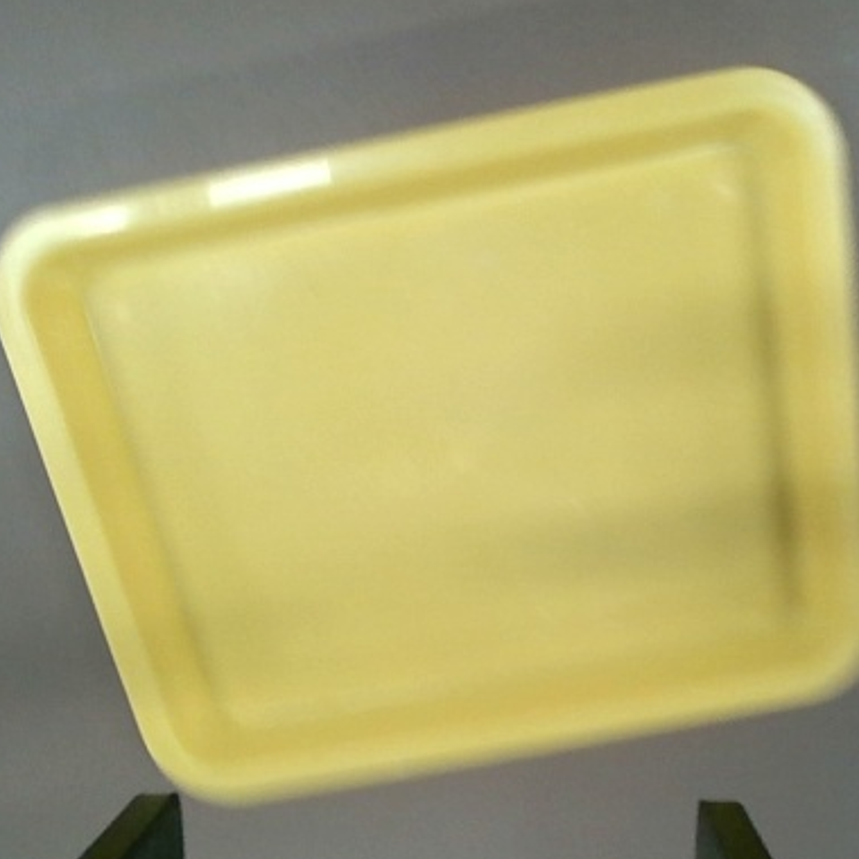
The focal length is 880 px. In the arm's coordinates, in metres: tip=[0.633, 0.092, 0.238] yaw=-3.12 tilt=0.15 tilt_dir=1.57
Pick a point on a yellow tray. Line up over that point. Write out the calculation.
Yellow tray: pixel (457, 426)
Spot straight below the gripper: (477, 495)
Error right in the image ≈ -0.007 m
Error up in the image ≈ 0.032 m
Image right, in the arm's axes = (cos(yaw), sin(yaw)) = (cos(-3.12), sin(-3.12)) = (-1.000, -0.022)
Image up, in the arm's axes = (-sin(yaw), cos(yaw)) = (0.022, -1.000)
Move = error right * image right + error up * image up = -0.007 * (-1.000, -0.022) + 0.032 * (0.022, -1.000) = (0.008, -0.032) m
Goal = tip + move = (0.633, 0.092) + (0.008, -0.032) = (0.641, 0.060) m
Length of the move = sqrt(0.008^2 + (-0.032)^2) = 0.033 m
Lined up to begin with (within 0.02 m)? 0.033 >= 0.02, so no
